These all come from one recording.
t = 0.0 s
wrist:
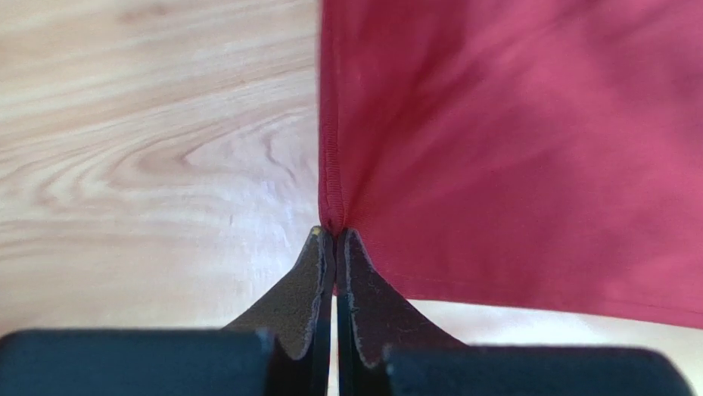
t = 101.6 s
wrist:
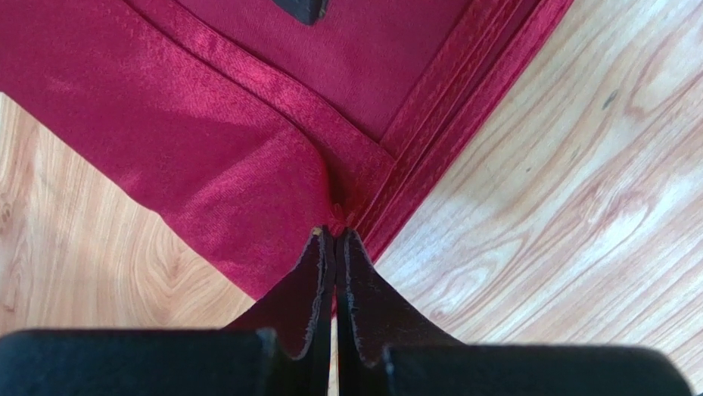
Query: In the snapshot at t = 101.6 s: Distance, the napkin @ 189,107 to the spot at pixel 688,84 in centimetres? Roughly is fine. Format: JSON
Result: {"value_cm": 15}
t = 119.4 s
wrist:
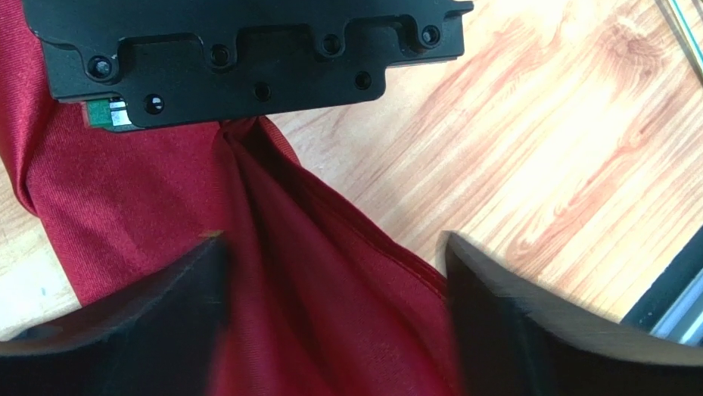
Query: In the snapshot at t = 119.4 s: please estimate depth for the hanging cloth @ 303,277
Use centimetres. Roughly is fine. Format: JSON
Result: {"value_cm": 21}
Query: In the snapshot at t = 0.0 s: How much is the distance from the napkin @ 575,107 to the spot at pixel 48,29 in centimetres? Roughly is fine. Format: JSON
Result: {"value_cm": 24}
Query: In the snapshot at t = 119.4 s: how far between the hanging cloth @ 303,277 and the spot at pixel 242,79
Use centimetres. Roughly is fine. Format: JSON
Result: {"value_cm": 13}
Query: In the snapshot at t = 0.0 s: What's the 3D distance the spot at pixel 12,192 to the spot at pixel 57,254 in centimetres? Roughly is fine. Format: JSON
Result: {"value_cm": 4}
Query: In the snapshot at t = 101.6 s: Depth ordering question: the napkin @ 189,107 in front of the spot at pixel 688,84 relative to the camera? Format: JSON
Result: {"value": false}
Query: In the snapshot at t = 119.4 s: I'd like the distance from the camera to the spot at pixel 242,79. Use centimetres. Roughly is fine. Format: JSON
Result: {"value_cm": 9}
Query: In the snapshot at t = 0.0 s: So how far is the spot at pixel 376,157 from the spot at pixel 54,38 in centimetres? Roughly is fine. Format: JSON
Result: {"value_cm": 16}
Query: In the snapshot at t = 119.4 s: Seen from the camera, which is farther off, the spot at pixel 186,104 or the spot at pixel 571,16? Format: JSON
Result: {"value": "spot at pixel 571,16"}
